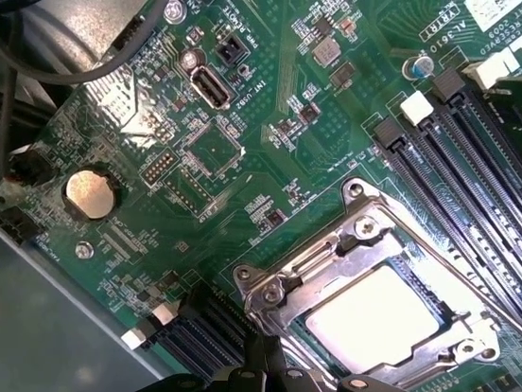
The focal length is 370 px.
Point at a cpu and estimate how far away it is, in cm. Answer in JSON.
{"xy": [372, 317], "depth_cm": 15.1}
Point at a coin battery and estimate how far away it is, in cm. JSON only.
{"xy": [90, 192], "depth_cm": 14.8}
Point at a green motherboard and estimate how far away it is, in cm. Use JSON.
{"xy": [217, 152], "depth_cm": 14.1}
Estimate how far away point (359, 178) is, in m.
0.137
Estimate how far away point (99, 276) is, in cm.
16.9
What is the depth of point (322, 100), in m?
0.130
